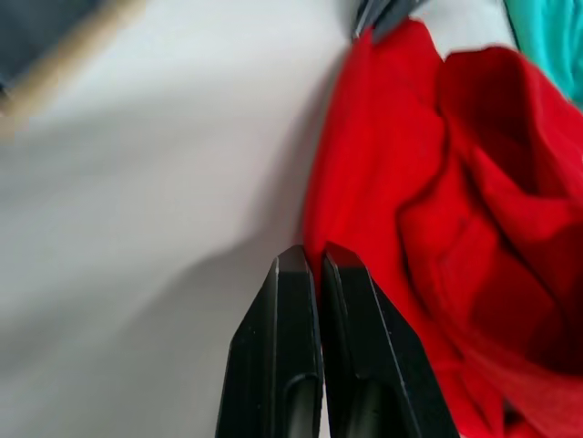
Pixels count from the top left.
[request] Hey, which is nearer the camera, the spot at pixel [238, 152] or the spot at pixel [485, 53]?
(a) the spot at pixel [238, 152]
(b) the spot at pixel [485, 53]
[reply] (a) the spot at pixel [238, 152]
[request] Which is nearest the camera out of the spot at pixel [518, 131] and the spot at pixel [69, 80]?
(a) the spot at pixel [69, 80]
(b) the spot at pixel [518, 131]
[reply] (a) the spot at pixel [69, 80]
[request] Say how far the spot at pixel [238, 152] is from the spot at pixel [518, 131].
(a) 12.5 centimetres
(b) 26.2 centimetres
[reply] (a) 12.5 centimetres
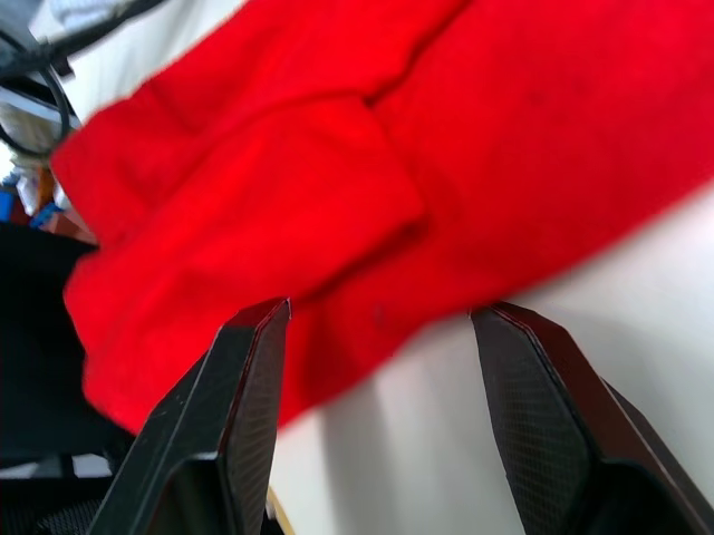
[request] Hey, which is nearer the camera, the spot at pixel [143, 227] or the spot at pixel [340, 211]?
(a) the spot at pixel [143, 227]
(b) the spot at pixel [340, 211]
[reply] (b) the spot at pixel [340, 211]
[request] Which is nearest the camera out of the spot at pixel [513, 110] and the spot at pixel [100, 210]?
(a) the spot at pixel [100, 210]
(b) the spot at pixel [513, 110]
[reply] (b) the spot at pixel [513, 110]
[request] Say how far the spot at pixel [513, 110] is from the spot at pixel [432, 166]. Give it in cm.
[reply] 2.1 centimetres.
